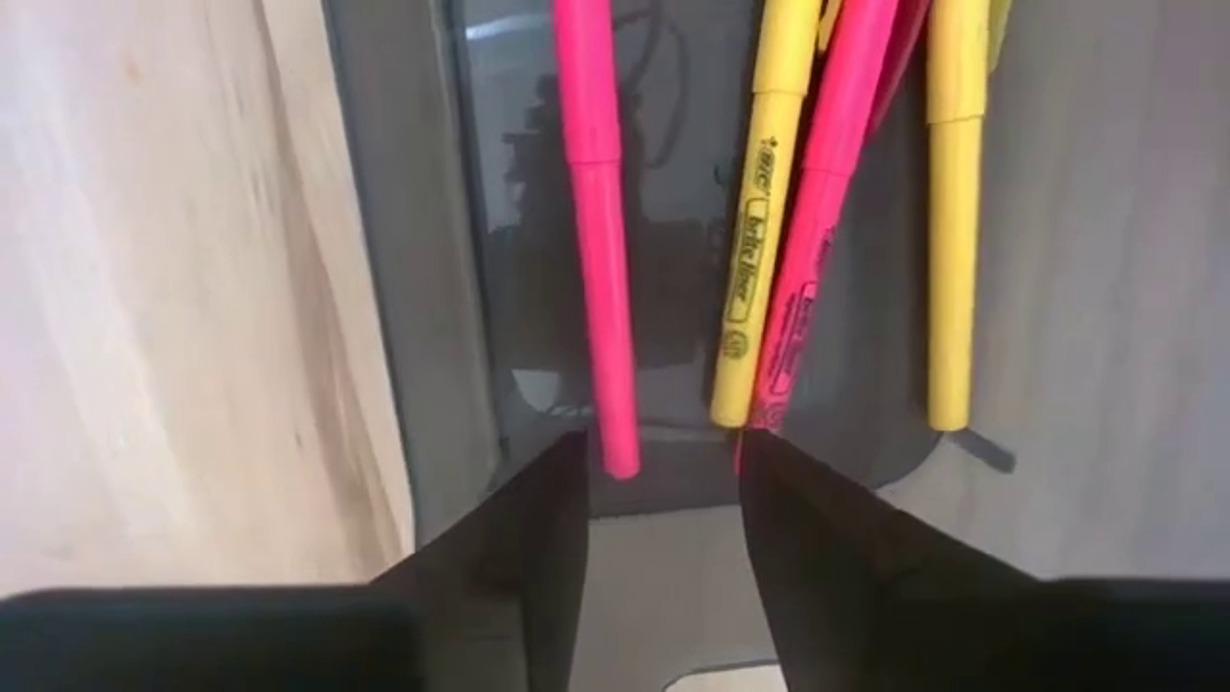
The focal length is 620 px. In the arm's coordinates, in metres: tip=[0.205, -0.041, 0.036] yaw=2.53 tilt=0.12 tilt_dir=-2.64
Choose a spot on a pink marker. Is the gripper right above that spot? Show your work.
Pink marker: at (608, 362)
Where the gripper would land: (640, 371)
Offset right in the picture ≈ -0.010 m
Offset up in the picture ≈ 0.007 m
Picture right, in the arm's axes = (cos(yaw), sin(yaw)) = (cos(2.53), sin(2.53)) = (-0.819, 0.574)
Picture up, in the arm's axes = (-sin(yaw), cos(yaw)) = (-0.574, -0.819)
Move = offset right * picture right + offset up * picture up = -0.010 * (-0.819, 0.574) + 0.007 * (-0.574, -0.819) = (0.004, -0.011) m
Target = tip + move = (0.205, -0.041) + (0.004, -0.011) = (0.209, -0.052) m
Distance to move = sqrt(0.004^2 + (-0.011)^2) = 0.012 m
Lined up (within 0.02 m)? 0.012 < 0.02, so yes
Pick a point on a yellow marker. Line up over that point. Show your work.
Yellow marker: at (775, 152)
Where the gripper would land: (640, 371)
Offset right in the picture ≈ 0.026 m
Offset up in the picture ≈ 0.053 m
Picture right, in the arm's axes = (cos(yaw), sin(yaw)) = (cos(2.53), sin(2.53)) = (-0.819, 0.574)
Picture up, in the arm's axes = (-sin(yaw), cos(yaw)) = (-0.574, -0.819)
Move = offset right * picture right + offset up * picture up = 0.026 * (-0.819, 0.574) + 0.053 * (-0.574, -0.819) = (-0.052, -0.028) m
Target = tip + move = (0.205, -0.041) + (-0.052, -0.028) = (0.153, -0.069) m
Distance to move = sqrt((-0.052)^2 + (-0.028)^2) = 0.059 m
Already lined up (within 0.02 m)? 0.059 >= 0.02, so no
